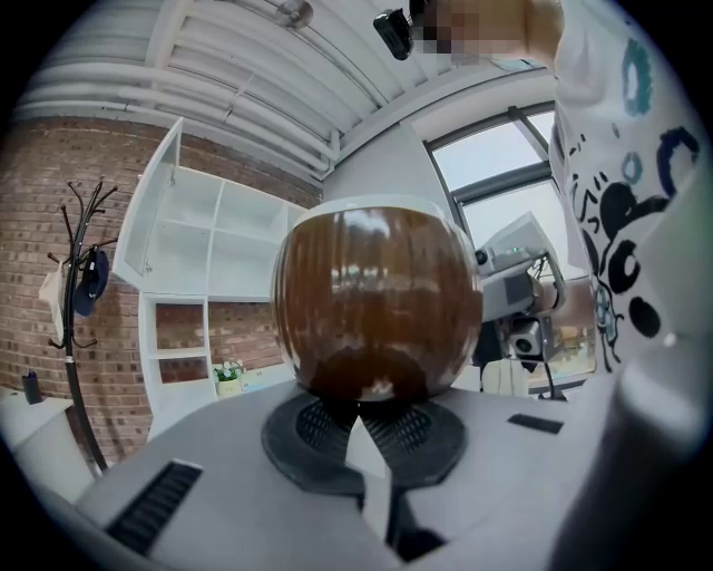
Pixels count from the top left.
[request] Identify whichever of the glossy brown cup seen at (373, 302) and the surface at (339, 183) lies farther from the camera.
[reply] surface at (339, 183)
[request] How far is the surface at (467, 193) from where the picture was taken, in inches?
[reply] 42
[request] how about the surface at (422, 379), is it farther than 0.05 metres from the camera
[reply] Yes.
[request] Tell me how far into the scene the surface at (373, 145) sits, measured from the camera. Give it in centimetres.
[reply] 135
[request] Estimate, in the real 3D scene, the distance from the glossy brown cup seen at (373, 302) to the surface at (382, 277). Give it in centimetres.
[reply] 1
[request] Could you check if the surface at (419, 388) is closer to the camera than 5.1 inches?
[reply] Yes.
